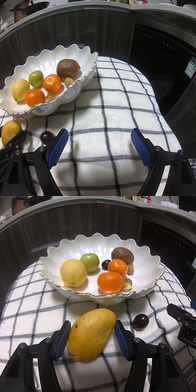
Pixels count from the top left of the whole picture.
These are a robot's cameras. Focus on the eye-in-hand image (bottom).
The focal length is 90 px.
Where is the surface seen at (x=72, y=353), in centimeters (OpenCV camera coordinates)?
(-3.0, 7.1, 9.1)

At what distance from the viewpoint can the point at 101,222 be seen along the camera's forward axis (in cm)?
57.6

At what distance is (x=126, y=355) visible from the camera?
63 millimetres

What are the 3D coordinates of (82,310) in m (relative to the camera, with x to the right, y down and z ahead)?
(-0.027, 0.030, 0.164)

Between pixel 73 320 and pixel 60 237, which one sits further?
pixel 60 237

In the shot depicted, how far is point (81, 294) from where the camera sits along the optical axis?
0.115 metres

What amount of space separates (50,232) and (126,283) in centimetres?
73.6

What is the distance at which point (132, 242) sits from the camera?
25.9 centimetres

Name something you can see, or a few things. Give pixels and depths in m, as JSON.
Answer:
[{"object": "mango", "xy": [91, 334], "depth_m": 0.091}, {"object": "bowl", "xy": [151, 288], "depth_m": 0.114}]

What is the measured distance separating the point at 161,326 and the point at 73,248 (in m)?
0.316

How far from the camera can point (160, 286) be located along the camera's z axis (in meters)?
0.218

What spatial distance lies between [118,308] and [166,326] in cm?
11.1

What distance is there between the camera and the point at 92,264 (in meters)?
0.206

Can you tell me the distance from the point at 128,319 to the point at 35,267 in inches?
13.07

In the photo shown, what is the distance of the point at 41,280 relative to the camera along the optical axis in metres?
0.220

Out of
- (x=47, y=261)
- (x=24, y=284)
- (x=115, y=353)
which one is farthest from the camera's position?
(x=24, y=284)

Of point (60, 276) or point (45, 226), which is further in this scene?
point (45, 226)

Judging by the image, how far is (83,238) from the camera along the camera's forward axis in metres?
0.278
